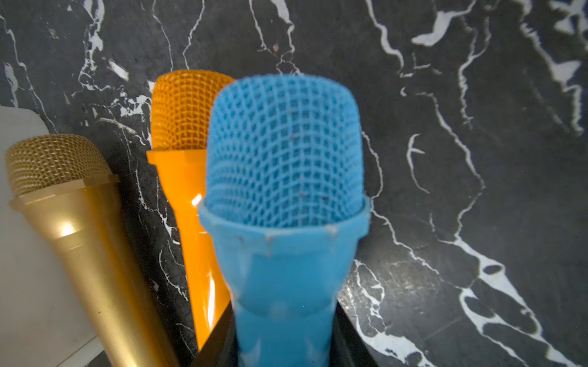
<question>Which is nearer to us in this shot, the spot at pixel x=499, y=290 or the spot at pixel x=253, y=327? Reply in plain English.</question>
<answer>The spot at pixel x=253, y=327 is closest.</answer>
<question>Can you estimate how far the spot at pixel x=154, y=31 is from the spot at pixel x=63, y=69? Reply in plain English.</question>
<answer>Roughly 86 mm in a straight line.</answer>
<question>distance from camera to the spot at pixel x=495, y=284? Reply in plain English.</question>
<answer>Close to 100 mm.</answer>
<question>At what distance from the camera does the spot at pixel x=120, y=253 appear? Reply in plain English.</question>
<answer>About 137 mm.</answer>
